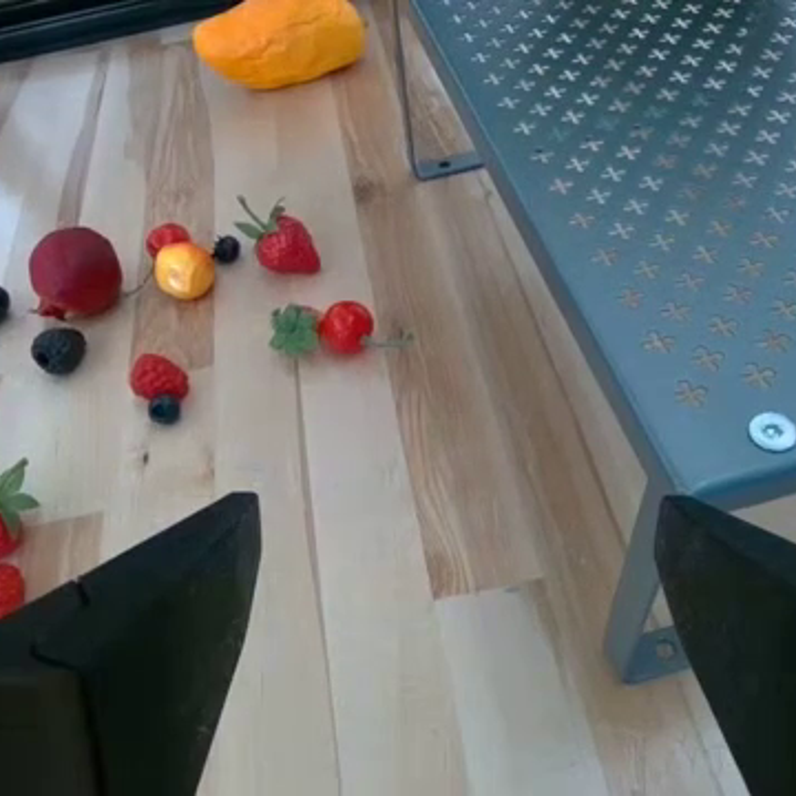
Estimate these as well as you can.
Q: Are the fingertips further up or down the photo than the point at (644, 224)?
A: down
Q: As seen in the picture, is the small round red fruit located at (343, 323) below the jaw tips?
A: no
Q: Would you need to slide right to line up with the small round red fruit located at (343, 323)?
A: no
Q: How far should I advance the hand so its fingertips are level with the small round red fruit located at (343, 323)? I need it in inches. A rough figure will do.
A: 9
